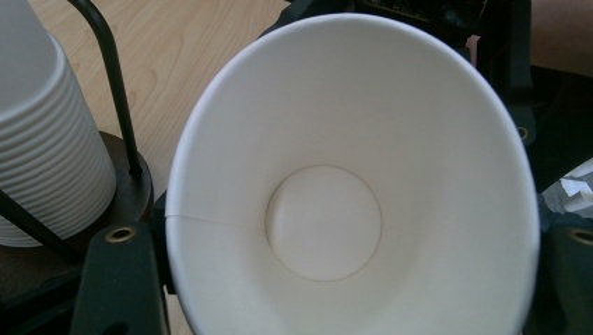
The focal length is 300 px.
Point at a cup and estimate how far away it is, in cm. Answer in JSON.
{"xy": [322, 224], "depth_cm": 13.0}
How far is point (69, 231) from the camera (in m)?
0.172
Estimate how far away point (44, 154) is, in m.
0.131
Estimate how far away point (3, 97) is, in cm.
10.7
